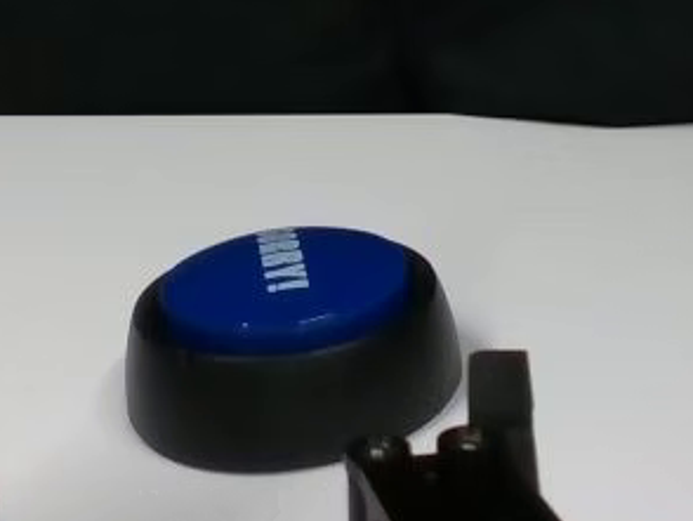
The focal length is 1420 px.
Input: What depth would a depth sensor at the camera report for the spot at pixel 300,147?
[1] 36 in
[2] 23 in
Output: [2] 23 in
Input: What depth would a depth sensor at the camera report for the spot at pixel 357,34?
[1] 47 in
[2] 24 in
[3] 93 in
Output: [2] 24 in
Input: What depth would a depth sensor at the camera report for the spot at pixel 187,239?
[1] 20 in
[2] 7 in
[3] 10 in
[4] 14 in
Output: [1] 20 in
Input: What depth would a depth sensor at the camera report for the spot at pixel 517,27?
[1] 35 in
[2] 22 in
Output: [2] 22 in
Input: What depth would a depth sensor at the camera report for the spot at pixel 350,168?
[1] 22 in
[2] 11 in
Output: [1] 22 in
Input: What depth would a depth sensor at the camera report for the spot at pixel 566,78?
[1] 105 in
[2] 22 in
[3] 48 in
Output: [2] 22 in
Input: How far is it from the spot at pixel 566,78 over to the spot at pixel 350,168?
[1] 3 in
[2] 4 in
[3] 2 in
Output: [2] 4 in
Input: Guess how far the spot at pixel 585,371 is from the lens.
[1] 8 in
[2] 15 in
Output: [2] 15 in
